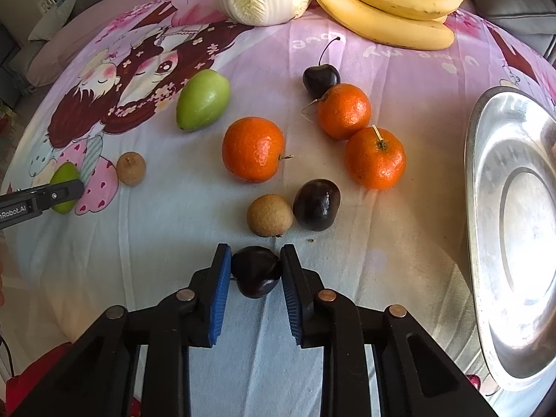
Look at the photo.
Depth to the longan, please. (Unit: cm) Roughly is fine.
12
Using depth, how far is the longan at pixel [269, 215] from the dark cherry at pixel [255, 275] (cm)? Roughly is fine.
3
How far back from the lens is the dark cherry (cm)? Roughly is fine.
11
